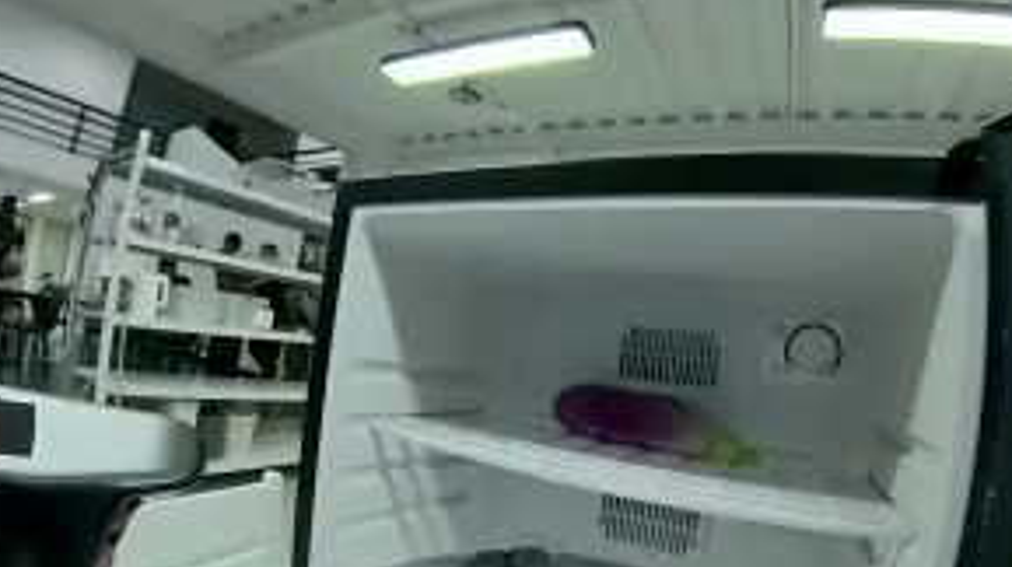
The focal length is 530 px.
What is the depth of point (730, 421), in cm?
41.9
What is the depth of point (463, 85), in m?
2.866
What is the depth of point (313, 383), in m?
0.373
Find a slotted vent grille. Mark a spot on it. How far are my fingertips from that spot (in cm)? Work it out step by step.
Where the fingertips would meet: pixel (479, 544), depth ≈ 10.7 cm
Slotted vent grille: pixel (656, 355), depth ≈ 45.8 cm
Forward = object depth − fingertip depth = 45.8 − 10.7 = 35.1 cm
Right of the fingertips ≈ 13.5 cm
Down from the fingertips ≈ -0.1 cm
Straight-line distance = √(forward² + right² + down²) = √(35.1² + 13.5² + (-0.1)²) = 37.6 cm
